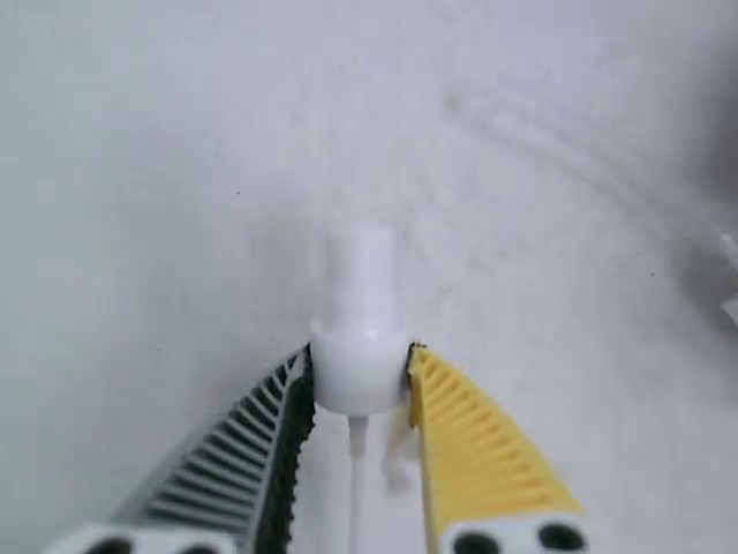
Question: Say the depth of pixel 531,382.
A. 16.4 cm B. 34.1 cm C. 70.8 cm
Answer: A

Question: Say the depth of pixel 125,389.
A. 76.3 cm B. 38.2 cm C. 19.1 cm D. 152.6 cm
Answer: C

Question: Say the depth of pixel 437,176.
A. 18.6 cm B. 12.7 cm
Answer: A

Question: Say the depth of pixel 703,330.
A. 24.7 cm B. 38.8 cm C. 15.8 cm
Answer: C

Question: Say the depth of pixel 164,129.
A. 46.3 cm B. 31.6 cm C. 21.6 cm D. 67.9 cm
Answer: C

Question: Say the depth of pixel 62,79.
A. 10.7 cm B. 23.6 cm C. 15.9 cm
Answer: B

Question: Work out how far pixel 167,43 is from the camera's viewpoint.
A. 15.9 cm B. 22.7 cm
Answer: B

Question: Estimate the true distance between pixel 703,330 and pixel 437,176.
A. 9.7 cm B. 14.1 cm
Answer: A

